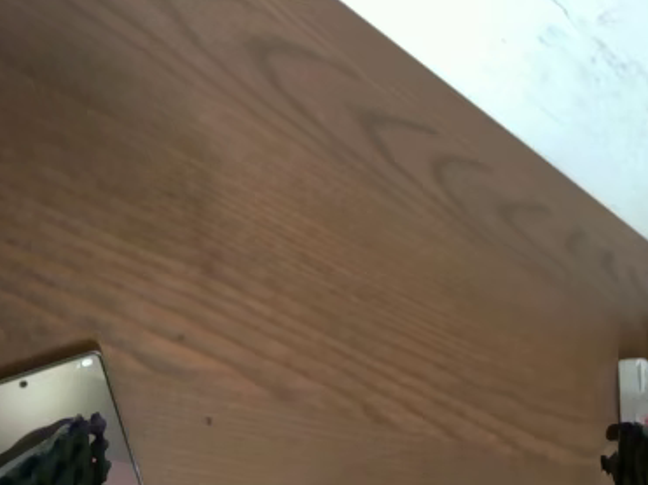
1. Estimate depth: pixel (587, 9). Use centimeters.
47.7
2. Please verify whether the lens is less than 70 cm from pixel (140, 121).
yes
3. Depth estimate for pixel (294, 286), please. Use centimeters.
41.3
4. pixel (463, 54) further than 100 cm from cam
no
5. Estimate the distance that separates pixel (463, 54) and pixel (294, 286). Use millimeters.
303
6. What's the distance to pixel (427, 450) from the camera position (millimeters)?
454
